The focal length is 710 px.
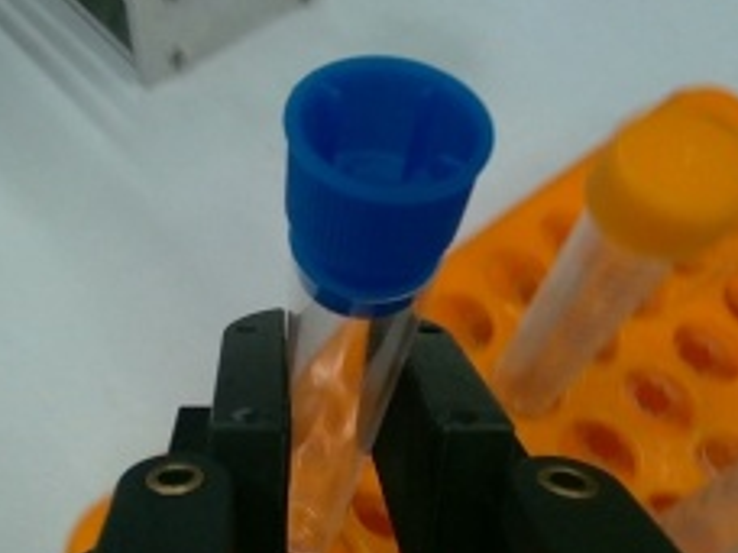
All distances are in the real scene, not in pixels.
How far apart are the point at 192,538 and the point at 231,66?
266mm

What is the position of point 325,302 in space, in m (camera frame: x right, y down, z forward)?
(-0.004, 0.003, 0.067)

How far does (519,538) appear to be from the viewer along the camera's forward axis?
6.7 cm

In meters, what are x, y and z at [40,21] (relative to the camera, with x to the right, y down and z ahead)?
(-0.145, -0.113, 0.297)

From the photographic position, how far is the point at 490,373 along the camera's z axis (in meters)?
0.18

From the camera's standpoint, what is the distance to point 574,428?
174mm

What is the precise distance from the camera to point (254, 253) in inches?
9.64

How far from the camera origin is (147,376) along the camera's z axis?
21.3 centimetres

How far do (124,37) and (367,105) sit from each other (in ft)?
0.81

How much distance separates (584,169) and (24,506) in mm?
190

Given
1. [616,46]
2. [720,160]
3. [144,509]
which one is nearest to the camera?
[144,509]

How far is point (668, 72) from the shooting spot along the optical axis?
0.33 m

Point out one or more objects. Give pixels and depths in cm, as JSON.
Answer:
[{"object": "orange rack", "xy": [691, 370], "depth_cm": 18.7}, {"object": "blue cap", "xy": [383, 169], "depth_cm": 6.6}]

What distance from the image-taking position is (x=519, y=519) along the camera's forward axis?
6.7cm

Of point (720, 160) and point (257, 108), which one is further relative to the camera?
point (257, 108)

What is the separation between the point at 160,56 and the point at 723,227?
9.09 inches

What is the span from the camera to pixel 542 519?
0.212ft

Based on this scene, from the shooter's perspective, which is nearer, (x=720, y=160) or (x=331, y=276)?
(x=331, y=276)
